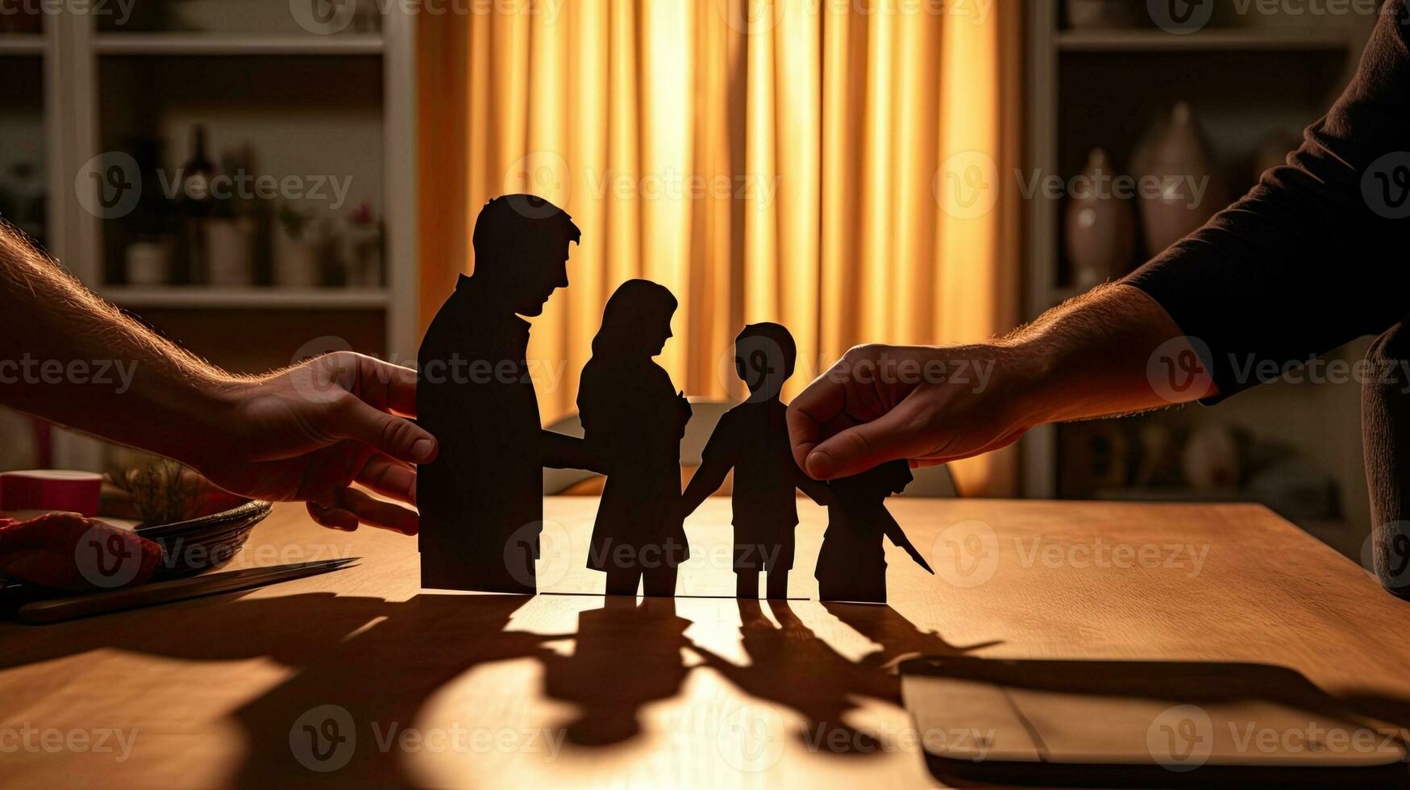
How much distance lies between the bottle on shelf at [196, 208] and the paper cutout of woman at [634, 443], point to point? It's about 130 cm.
Estimate how far from the lens point [1278, 209] is. 101 cm.
I wonder if the paper cutout of child at [758, 464] is further away from the camera than point [755, 51]. Answer yes or no. No.
Camera distance of the paper cutout of woman at [634, 443]? 95 cm, roughly.
From the camera, how far is the bottle on shelf at [196, 208]? The camera is 196 cm from the bottle on shelf at [196, 208].
I want to know how far the paper cutout of child at [758, 464] is from point [1278, 209]. 48 cm or so.
